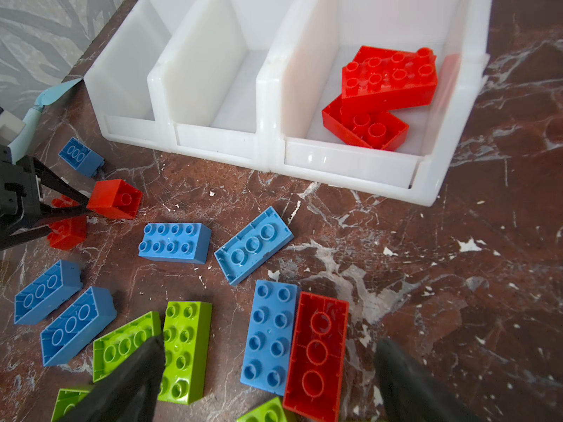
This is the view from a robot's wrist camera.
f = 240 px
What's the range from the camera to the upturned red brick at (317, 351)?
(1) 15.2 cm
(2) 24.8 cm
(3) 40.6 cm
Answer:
1
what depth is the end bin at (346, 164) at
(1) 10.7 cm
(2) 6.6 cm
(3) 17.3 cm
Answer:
3
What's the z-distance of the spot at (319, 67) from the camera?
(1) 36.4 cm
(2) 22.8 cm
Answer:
2
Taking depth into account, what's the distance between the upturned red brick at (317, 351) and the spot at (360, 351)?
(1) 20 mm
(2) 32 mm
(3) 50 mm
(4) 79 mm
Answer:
2
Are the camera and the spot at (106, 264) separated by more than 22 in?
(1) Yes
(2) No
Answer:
2
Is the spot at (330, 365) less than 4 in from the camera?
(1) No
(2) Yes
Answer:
1
